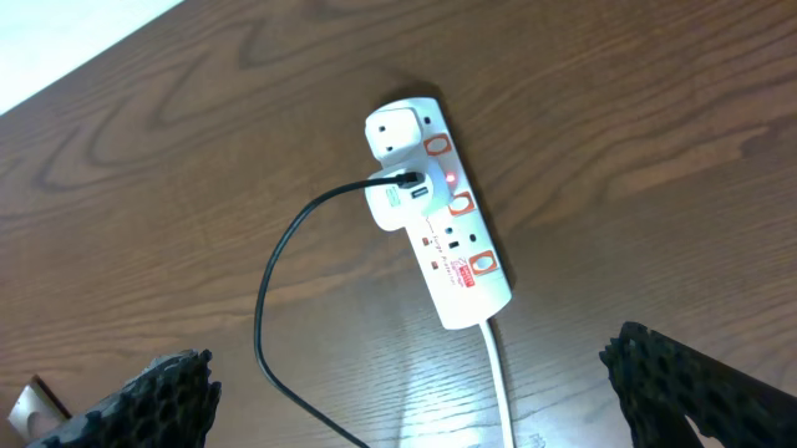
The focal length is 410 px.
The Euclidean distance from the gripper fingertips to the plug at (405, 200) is 24 cm.
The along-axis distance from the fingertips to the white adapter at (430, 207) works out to 23 cm.
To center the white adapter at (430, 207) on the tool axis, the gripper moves 3 cm to the right and 5 cm down.
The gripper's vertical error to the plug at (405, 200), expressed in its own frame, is 5 cm down.
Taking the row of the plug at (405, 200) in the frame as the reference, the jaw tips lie below it.
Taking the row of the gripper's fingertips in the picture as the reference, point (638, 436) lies below it.
